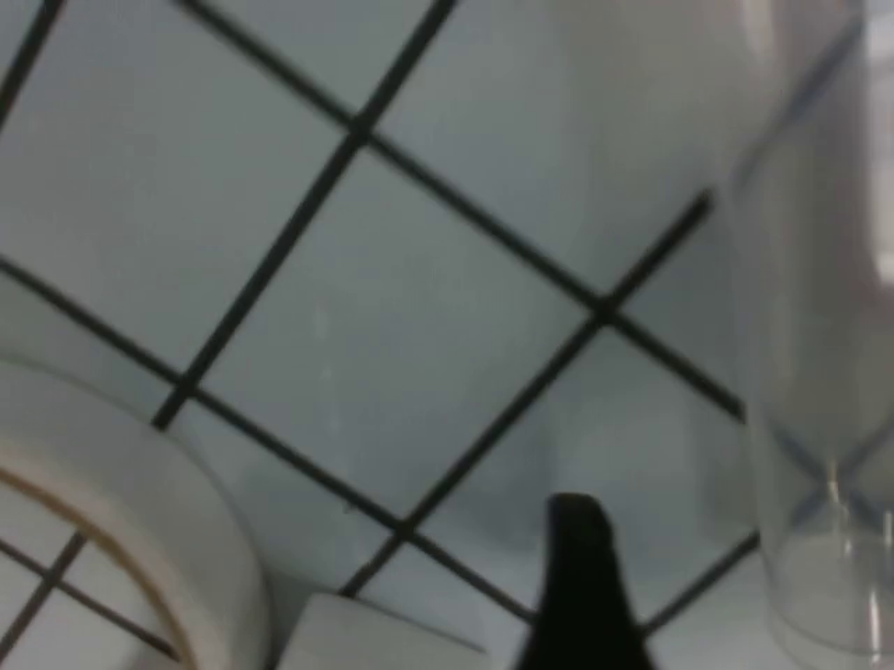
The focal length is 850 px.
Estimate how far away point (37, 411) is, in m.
0.117
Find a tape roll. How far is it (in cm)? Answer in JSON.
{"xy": [76, 452], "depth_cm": 11.7}
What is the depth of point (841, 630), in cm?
13.2
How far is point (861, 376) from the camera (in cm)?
11.6
